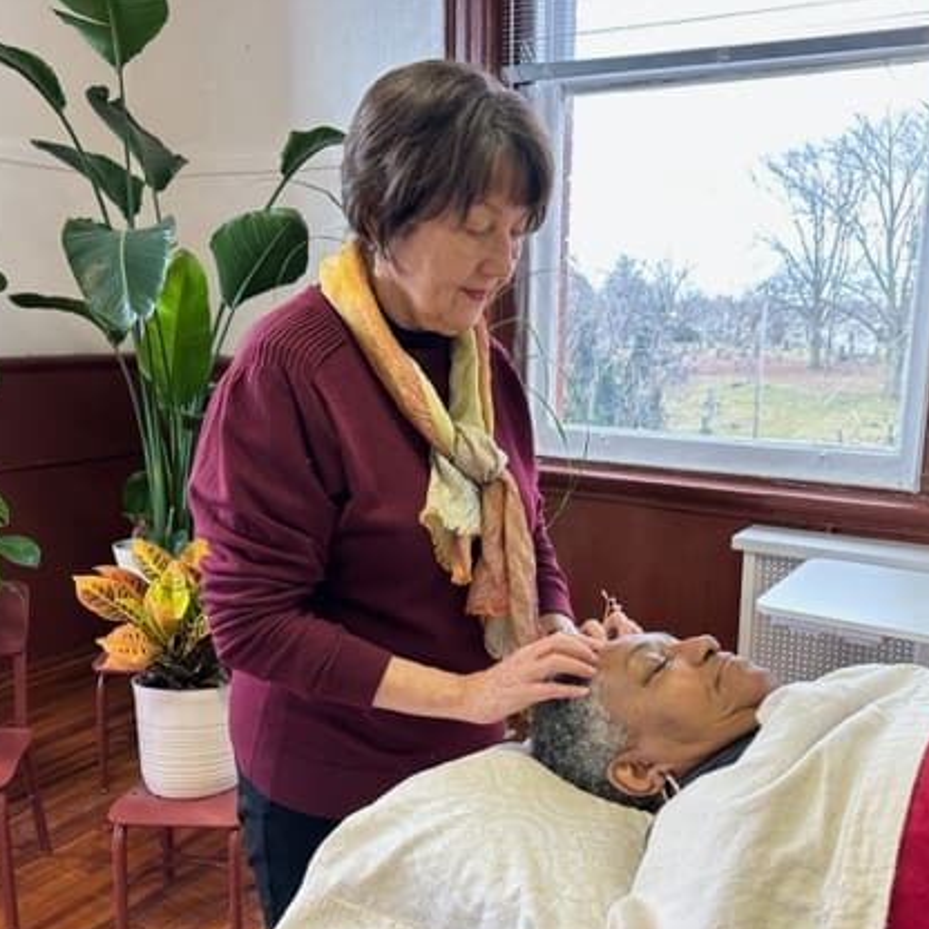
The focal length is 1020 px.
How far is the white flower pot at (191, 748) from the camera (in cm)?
202.9
